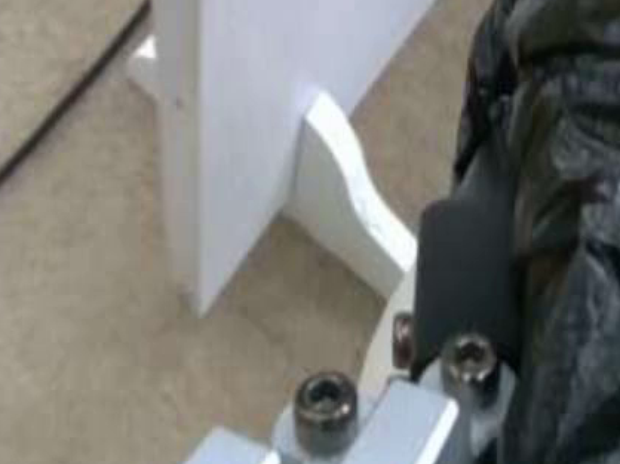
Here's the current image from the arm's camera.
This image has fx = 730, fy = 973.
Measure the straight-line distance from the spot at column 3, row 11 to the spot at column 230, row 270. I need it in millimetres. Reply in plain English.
About 258 millimetres.
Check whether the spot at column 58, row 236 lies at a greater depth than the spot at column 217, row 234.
yes
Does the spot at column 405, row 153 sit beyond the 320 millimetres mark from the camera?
yes
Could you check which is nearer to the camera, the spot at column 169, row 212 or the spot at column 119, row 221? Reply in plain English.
The spot at column 169, row 212 is nearer.
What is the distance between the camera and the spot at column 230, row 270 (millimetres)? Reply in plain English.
The camera is 546 millimetres from the spot at column 230, row 270.
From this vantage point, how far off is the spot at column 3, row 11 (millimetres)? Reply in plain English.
The depth is 637 millimetres.
